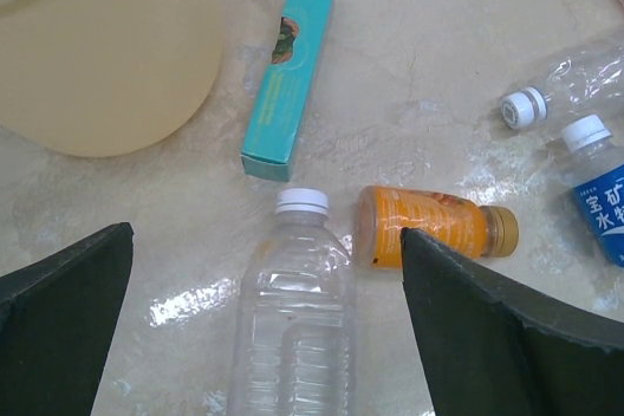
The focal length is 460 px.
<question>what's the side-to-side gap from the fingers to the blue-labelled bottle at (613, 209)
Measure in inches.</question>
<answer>Right 9.8 in.</answer>
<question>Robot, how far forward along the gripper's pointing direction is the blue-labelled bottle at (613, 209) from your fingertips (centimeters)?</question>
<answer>11.6 cm.</answer>
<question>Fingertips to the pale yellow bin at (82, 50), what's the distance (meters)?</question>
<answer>0.168 m.</answer>
